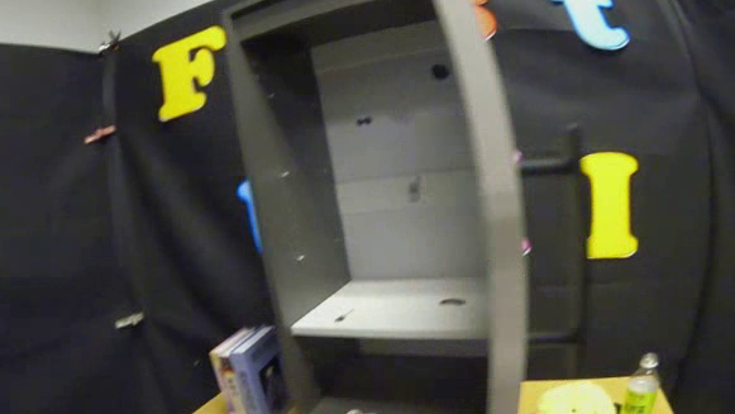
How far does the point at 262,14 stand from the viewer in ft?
1.909

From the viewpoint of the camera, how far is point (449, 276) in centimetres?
83.8

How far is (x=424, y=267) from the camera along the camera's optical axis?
85.4cm

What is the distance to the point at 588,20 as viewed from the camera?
0.876 m

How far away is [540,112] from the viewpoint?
942 mm

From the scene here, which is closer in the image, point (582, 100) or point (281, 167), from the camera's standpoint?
point (281, 167)

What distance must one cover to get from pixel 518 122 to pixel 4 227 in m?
1.334

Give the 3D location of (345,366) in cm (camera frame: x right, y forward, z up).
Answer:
(-4.2, 81.9, -38.6)

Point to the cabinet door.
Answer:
(485, 191)

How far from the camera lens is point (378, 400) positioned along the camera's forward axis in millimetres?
690

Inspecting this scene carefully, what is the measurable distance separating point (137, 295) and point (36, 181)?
54.3 cm

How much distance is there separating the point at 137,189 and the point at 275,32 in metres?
0.858

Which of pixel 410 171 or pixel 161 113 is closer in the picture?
pixel 410 171

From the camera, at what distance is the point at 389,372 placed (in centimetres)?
79.9

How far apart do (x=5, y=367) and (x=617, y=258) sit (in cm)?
160.7

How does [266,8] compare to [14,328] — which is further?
[14,328]

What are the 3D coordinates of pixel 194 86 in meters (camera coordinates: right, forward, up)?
(-0.485, 1.097, 0.424)

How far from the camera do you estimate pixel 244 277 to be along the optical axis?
1112 mm
